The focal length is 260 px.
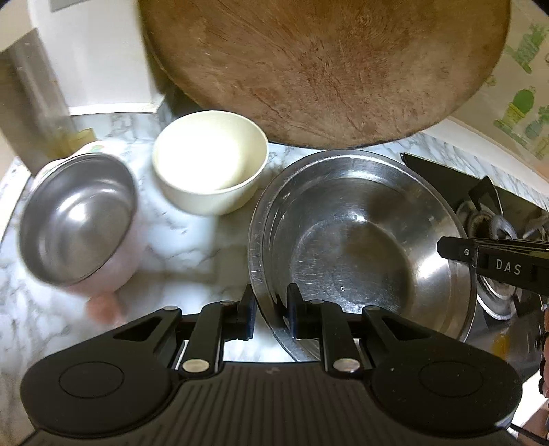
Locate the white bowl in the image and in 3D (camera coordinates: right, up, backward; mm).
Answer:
(211,161), at (-70, 74, -285)

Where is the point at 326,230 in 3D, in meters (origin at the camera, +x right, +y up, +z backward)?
(0.044, -0.004, -0.206)

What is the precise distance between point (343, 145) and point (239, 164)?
14.0 cm

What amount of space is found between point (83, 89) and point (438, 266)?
1.343ft

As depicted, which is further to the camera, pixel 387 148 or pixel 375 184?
pixel 387 148

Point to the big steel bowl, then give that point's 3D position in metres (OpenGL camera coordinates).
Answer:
(360, 240), at (0.075, -0.013, -0.209)

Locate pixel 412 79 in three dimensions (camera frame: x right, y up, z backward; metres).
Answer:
(0.151, 0.158, -0.214)

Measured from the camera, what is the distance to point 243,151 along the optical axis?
27.2 centimetres

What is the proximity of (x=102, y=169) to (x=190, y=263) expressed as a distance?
12.2 cm

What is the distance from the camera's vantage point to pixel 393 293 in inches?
7.49

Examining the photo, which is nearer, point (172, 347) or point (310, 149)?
point (172, 347)

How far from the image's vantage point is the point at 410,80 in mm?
216

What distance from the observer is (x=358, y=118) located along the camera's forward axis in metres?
0.27

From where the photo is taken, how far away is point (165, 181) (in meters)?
0.20

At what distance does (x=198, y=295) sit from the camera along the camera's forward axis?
0.22m

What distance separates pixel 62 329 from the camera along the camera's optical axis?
0.17 m

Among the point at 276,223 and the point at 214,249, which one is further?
the point at 214,249

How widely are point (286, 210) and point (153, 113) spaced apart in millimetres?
196

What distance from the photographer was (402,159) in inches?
14.07
